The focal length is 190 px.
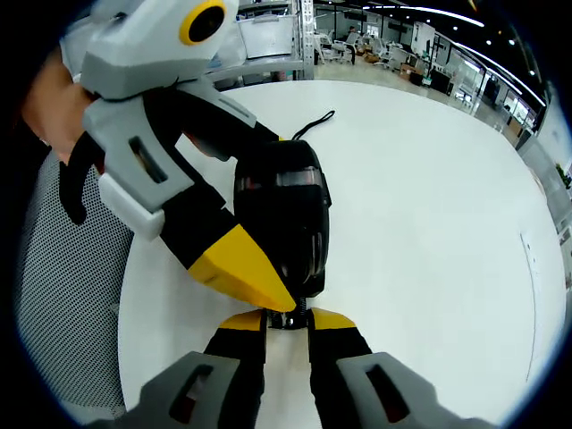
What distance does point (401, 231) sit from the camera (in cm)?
15.5

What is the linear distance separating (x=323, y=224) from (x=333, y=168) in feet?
0.44

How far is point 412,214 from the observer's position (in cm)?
16.3

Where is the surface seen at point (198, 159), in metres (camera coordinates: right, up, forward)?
(-0.120, 0.082, 0.222)

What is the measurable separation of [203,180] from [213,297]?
103 mm

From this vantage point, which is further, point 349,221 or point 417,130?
point 417,130

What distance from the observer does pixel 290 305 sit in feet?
0.27

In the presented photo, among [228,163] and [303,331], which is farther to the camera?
[228,163]

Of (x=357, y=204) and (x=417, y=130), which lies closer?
(x=357, y=204)

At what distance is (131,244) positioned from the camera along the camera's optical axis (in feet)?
0.53

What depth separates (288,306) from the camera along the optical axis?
81 millimetres

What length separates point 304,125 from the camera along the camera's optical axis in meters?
0.25

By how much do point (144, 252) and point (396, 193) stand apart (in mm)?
277

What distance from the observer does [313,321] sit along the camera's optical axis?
0.09 metres

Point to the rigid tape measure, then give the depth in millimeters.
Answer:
[283,202], 82 millimeters

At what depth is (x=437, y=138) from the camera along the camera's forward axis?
0.24 metres

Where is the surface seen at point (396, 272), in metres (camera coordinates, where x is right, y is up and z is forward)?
(0.090, -0.043, 0.136)

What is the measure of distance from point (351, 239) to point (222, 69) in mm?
985
